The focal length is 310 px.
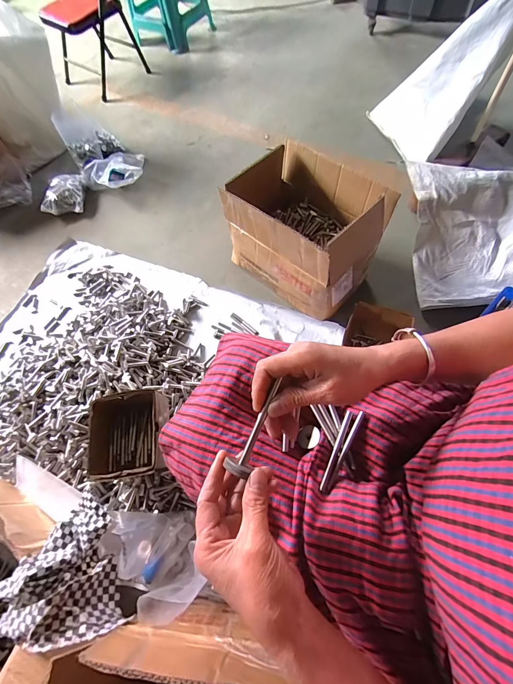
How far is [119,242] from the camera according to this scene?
108.3cm

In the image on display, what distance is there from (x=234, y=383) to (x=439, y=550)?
0.816ft

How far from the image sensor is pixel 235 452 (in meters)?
0.349

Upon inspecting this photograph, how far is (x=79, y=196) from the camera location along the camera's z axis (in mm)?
1130

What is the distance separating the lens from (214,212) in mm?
1095

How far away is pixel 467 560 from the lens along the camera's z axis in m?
0.200

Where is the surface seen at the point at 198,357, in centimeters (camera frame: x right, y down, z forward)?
(-15.6, 4.1, 82.7)

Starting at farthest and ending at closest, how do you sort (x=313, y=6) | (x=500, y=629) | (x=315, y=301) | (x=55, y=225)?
(x=313, y=6) → (x=55, y=225) → (x=315, y=301) → (x=500, y=629)

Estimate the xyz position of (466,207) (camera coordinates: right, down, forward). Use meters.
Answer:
(0.621, -0.397, 0.913)

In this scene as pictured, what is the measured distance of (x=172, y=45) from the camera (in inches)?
62.29

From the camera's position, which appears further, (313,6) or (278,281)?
(313,6)

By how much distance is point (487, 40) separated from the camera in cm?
85.9

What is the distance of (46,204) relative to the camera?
1.105 metres

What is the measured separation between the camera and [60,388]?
2.430ft

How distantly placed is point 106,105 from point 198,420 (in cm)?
173.3

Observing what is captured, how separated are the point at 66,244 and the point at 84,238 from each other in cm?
6.4

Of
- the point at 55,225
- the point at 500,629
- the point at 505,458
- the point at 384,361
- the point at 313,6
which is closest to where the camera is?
the point at 500,629

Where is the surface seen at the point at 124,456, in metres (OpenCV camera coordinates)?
(-0.273, 0.236, 0.636)

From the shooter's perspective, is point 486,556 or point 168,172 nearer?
point 486,556

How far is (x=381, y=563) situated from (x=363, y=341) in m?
0.570

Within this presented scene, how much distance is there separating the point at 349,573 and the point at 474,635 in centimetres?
11.6

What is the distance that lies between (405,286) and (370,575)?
30.21 inches

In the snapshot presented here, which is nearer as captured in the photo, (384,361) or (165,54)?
(384,361)
